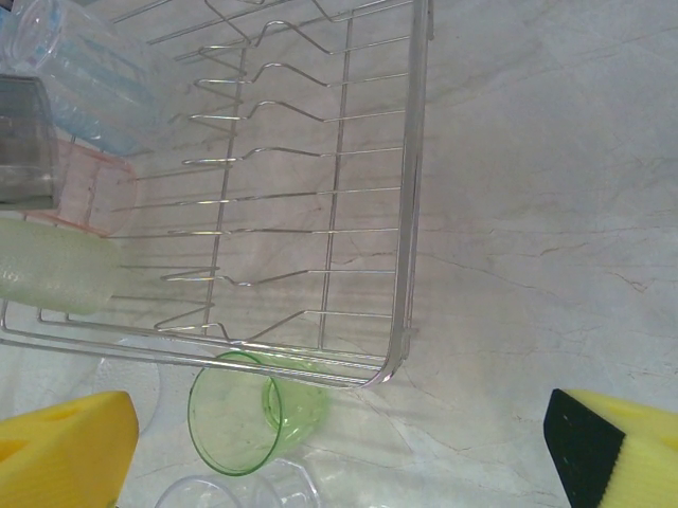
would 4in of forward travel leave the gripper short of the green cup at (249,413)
Yes.
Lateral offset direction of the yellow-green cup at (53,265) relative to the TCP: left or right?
Left.
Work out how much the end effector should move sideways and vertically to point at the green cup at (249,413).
Left: 2.8in, then down: 7.6in.
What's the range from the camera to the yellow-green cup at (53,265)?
13.9in.
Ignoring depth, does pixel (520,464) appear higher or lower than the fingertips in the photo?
Lower.
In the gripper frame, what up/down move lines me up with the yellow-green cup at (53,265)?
Down: 3.6in.
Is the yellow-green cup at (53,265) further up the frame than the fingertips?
Yes.
